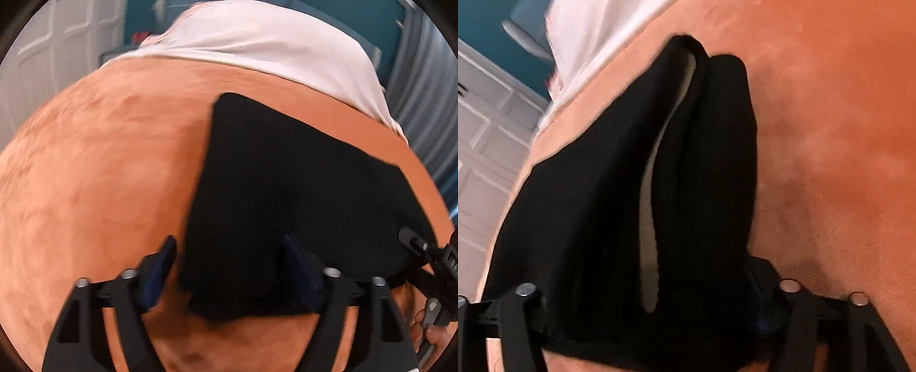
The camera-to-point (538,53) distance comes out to 1225 mm.
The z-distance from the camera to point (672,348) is 77 mm.
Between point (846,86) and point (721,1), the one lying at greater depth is point (721,1).
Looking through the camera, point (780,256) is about 88 mm away.
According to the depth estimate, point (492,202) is 1130 mm from the camera.
